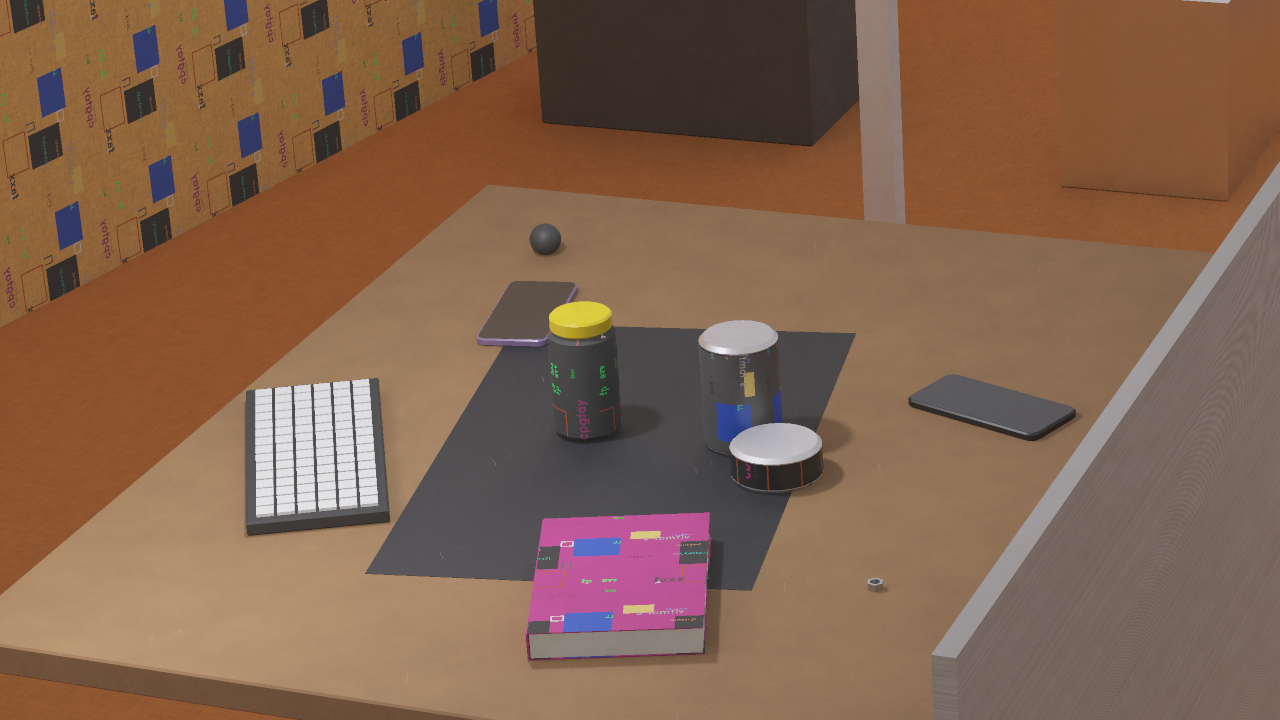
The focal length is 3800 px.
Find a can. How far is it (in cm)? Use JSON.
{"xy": [738, 380], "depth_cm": 350.4}
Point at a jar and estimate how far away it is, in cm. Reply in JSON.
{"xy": [584, 371], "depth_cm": 355.7}
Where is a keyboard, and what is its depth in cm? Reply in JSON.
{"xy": [315, 457], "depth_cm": 356.5}
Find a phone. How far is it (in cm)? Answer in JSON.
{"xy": [992, 407], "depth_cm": 358.6}
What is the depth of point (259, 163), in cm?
677.5
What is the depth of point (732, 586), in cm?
329.9
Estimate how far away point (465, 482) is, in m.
3.526
